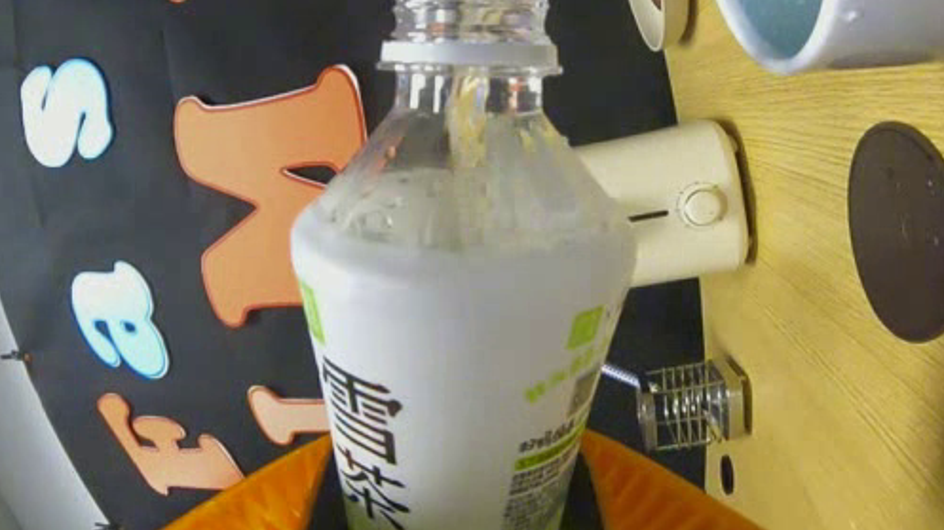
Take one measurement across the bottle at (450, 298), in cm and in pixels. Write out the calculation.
Real size ≈ 5.0 cm
Edges: (308, 321), (632, 269)
Size in the image = √((632 − 308)² + (321 − 269)²) = 328 px
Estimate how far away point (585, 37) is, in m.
0.671
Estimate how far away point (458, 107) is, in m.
0.093
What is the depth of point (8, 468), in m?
1.510
